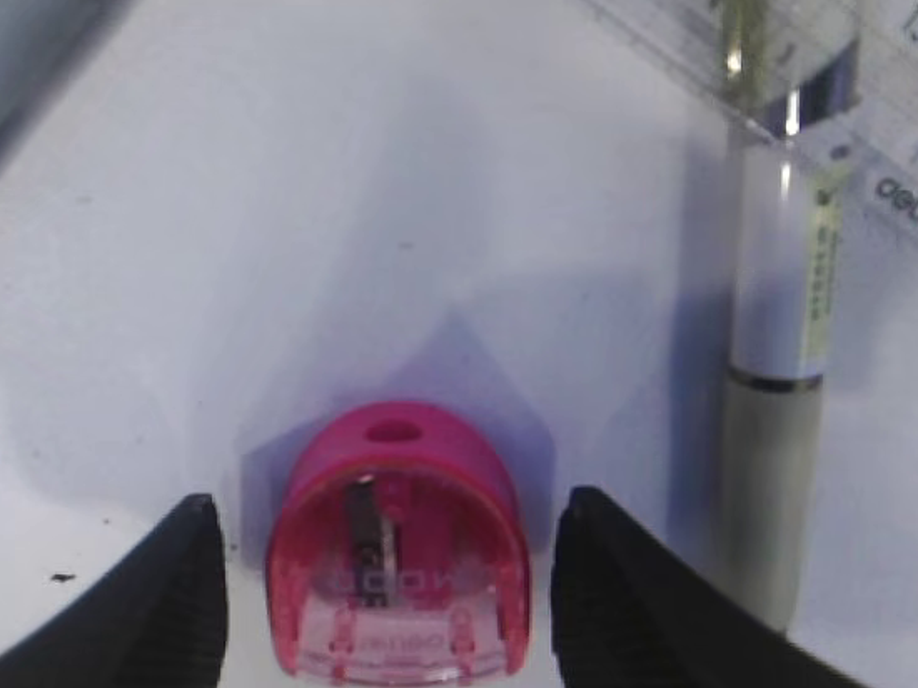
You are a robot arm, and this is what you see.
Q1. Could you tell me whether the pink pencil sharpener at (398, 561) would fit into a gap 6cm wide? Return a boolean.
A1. True

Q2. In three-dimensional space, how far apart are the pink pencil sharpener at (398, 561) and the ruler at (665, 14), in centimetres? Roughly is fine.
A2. They're about 8cm apart.

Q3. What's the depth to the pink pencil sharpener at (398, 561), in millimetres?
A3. That's 113mm.

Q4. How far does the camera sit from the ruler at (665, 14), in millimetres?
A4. 102mm or so.

